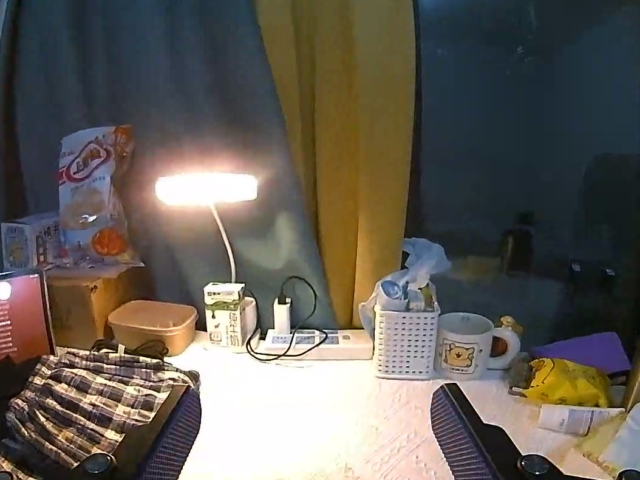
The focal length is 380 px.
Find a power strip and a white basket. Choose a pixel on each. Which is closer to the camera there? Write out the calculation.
Power strip: pixel (342, 346), depth ≈ 62.7 cm
White basket: pixel (403, 335), depth ≈ 54.1 cm
Comparison: 54.1 < 62.7
Closer: white basket
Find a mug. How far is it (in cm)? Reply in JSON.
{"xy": [464, 349], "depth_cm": 53.1}
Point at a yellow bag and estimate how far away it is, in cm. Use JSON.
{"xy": [558, 381], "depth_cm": 41.5}
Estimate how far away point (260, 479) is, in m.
0.360
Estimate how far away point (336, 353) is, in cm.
62.3
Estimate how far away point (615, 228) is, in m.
0.692
